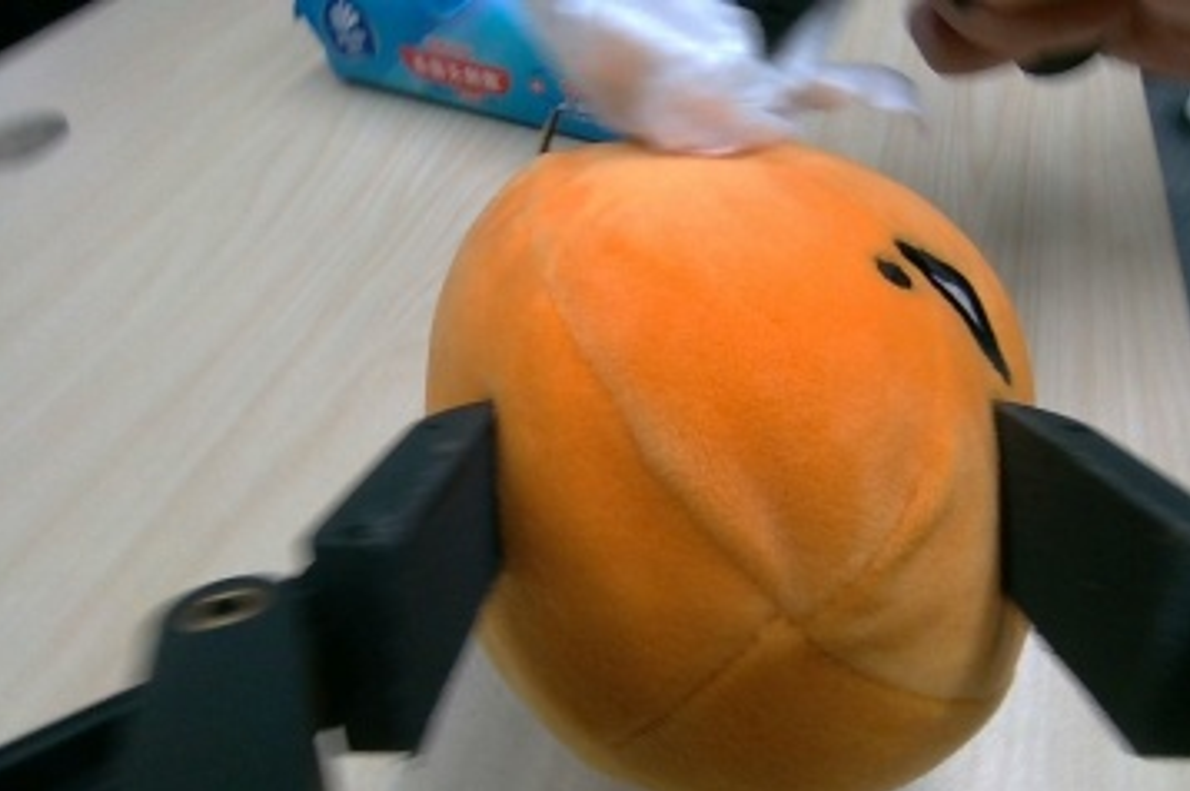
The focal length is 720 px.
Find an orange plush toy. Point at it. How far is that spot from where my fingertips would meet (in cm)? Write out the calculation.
Where the fingertips would meet: at (739, 447), depth ≈ 11.4 cm
Orange plush toy: at (729, 330), depth ≈ 8.0 cm
Ahead = object depth - fingertip depth = 8.0 - 11.4 = -3.4 cm
Right of the fingertips ≈ -0.4 cm
Down from the fingertips ≈ -1.5 cm
Straight-line distance = sqrt(ahead^2 + right^2 + down^2) = sqrt((-3.4)^2 + (-0.4)^2 + (-1.5)^2) = 3.7 cm
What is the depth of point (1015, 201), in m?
0.270
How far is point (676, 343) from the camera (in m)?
0.080
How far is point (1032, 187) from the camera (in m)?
0.274
